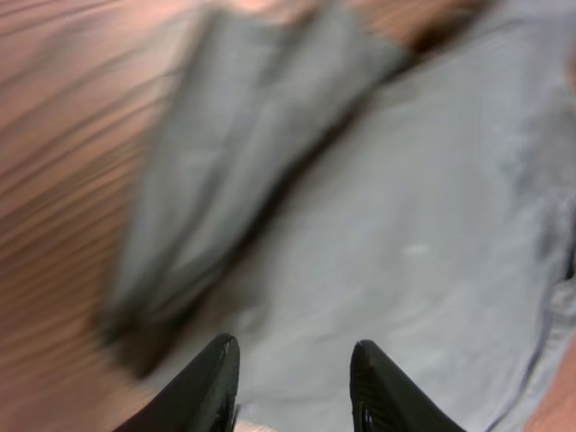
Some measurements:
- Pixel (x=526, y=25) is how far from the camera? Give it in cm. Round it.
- 24 cm
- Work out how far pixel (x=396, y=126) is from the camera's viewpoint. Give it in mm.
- 214 mm
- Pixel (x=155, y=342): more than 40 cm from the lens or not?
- no
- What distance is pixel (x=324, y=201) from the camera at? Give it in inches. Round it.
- 8 in
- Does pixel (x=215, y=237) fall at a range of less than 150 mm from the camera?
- no
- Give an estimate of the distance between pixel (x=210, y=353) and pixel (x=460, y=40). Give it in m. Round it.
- 0.23 m
